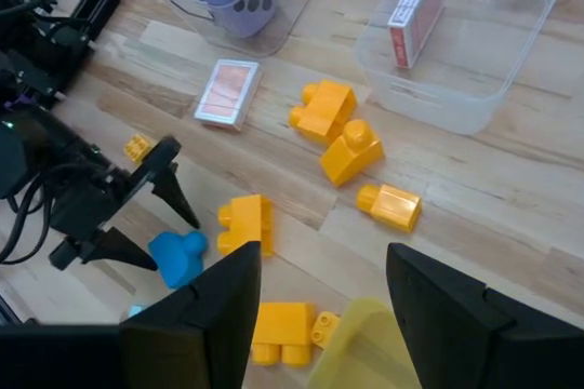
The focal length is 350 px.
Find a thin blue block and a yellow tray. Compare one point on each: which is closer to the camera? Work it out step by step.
Thin blue block: pixel (177, 250), depth ≈ 40.2 cm
Yellow tray: pixel (365, 361), depth ≈ 33.0 cm
Compare the depths: 33.0 < 40.2
Answer: yellow tray
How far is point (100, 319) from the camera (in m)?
0.45
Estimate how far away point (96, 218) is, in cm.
32.4
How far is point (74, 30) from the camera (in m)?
0.61
